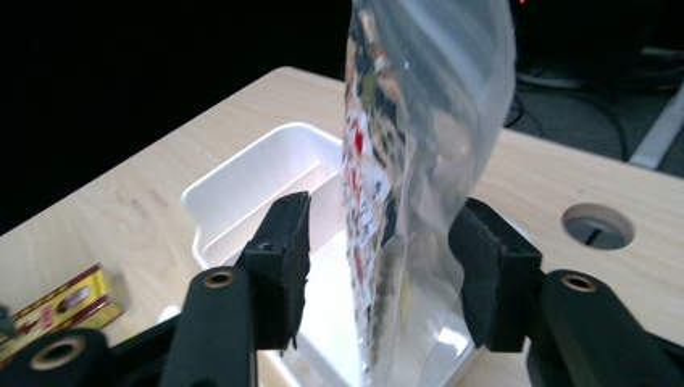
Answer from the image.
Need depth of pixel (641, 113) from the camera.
approx. 48.6 inches
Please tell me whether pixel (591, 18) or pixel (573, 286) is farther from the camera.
pixel (591, 18)
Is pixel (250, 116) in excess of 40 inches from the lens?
no
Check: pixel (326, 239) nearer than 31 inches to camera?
yes
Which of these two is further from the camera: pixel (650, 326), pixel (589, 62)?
pixel (589, 62)
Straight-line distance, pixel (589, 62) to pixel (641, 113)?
approx. 10.1 inches
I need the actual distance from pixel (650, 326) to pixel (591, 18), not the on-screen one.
approx. 48.9 inches
